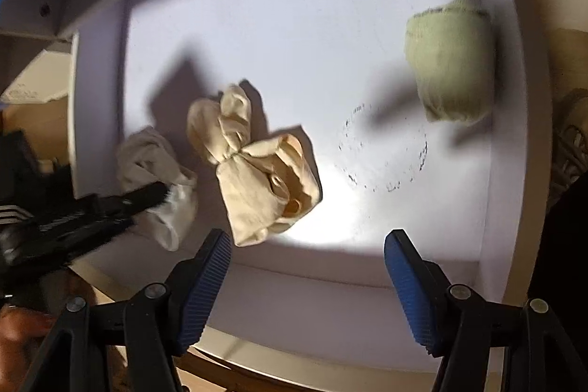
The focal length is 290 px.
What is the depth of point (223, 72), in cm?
26.2
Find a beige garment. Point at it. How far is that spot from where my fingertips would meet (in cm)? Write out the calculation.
Where the fingertips would meet: pixel (310, 235), depth: about 12.9 cm
Beige garment: pixel (267, 185), depth: about 19.2 cm
Forward = object depth - fingertip depth = 19.2 - 12.9 = 6.3 cm
Right of the fingertips: about -2.8 cm
Down from the fingertips: about -1.7 cm
Straight-line distance = sqrt(forward^2 + right^2 + down^2) = sqrt(6.3^2 + (-2.8)^2 + (-1.7)^2) = 7.1 cm
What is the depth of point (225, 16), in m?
0.255
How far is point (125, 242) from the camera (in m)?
0.272
